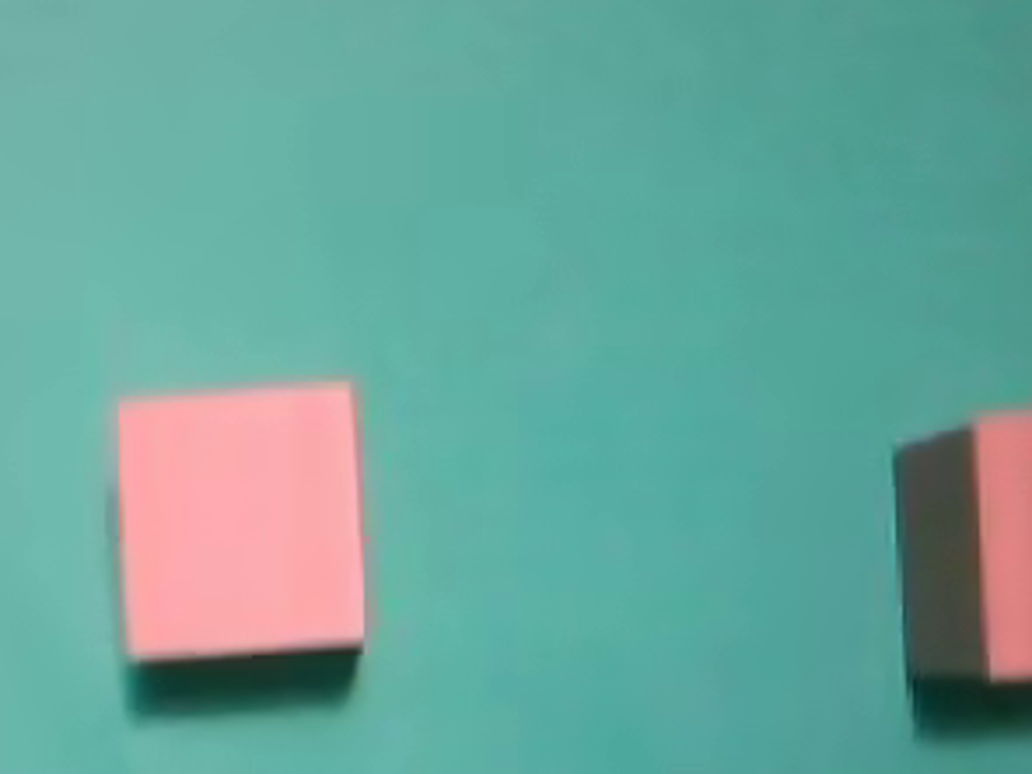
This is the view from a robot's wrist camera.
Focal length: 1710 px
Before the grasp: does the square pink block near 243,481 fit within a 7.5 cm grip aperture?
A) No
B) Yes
B)
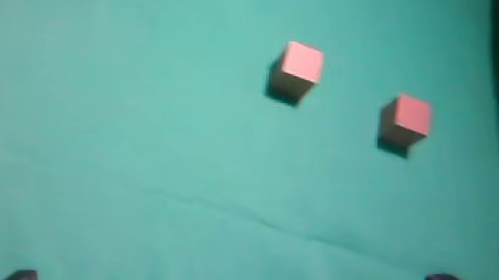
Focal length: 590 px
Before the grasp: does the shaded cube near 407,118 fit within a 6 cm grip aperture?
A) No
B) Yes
B)
